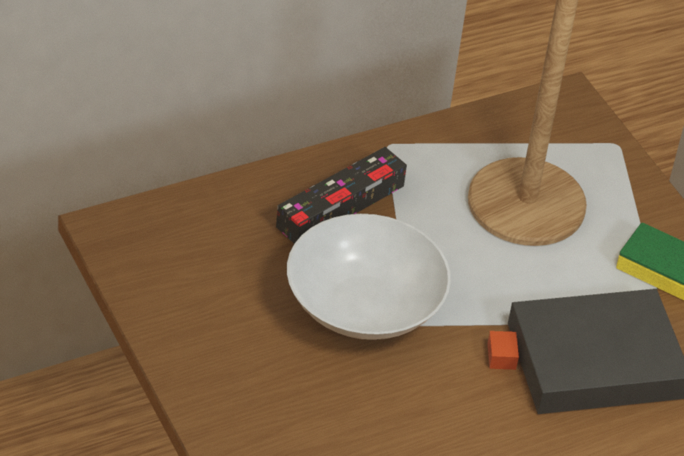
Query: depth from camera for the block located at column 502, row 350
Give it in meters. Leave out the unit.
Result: 2.46
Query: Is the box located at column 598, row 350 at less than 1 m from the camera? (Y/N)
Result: N
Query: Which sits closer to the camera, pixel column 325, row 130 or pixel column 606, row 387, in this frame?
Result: pixel column 606, row 387
